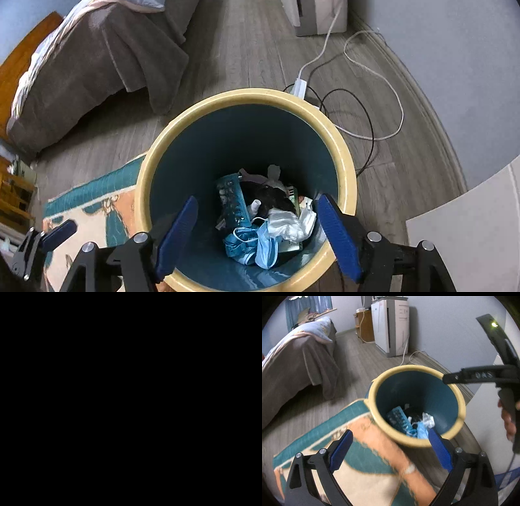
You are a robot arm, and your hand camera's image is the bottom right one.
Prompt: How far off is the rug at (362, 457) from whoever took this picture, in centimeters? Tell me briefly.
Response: Along the camera's viewing axis, the rug at (362, 457) is 17.6 cm out.

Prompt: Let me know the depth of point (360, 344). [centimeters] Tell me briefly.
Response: Point (360, 344) lies at roughly 121.5 cm from the camera.

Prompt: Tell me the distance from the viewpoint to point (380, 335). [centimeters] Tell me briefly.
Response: The camera sees point (380, 335) at a depth of 80.2 cm.

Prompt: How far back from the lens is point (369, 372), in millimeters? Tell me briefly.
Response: Point (369, 372) sits 749 mm from the camera.

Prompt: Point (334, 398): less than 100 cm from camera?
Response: yes

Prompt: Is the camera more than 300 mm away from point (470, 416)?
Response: yes

